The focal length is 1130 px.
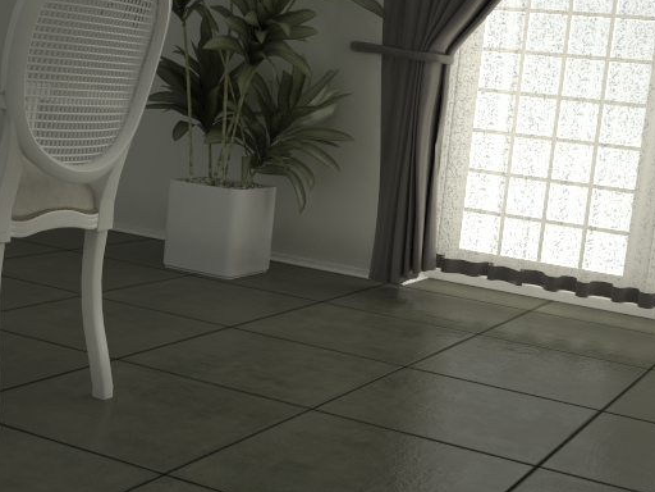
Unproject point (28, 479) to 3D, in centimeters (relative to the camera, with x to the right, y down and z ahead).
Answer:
(-58, 45, 218)

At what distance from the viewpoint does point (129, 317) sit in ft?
11.9

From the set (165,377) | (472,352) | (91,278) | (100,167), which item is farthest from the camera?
(472,352)

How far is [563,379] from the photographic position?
3375 millimetres

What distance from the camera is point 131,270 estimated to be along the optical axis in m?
4.39

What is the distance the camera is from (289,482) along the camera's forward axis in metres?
2.31

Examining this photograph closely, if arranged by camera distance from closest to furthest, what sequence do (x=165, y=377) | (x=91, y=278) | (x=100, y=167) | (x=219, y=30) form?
(x=100, y=167)
(x=91, y=278)
(x=165, y=377)
(x=219, y=30)

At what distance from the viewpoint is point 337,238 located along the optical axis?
4824 mm

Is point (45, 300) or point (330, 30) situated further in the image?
point (330, 30)

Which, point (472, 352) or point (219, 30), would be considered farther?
point (219, 30)

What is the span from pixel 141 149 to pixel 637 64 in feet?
7.56

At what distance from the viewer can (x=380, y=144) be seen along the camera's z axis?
14.9 feet

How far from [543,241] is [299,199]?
3.22ft

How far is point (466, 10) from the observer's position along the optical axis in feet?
13.6

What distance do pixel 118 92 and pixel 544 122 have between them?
2171 mm

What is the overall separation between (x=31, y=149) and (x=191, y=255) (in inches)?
84.5

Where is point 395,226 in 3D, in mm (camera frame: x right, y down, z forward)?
(261, -76, 4307)

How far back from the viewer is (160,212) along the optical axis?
17.2ft

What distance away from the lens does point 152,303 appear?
386cm

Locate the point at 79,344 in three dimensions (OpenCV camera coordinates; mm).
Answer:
(-706, 279, 3224)

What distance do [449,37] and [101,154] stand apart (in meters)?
1.99

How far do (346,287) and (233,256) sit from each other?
47cm

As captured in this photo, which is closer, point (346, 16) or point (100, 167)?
point (100, 167)
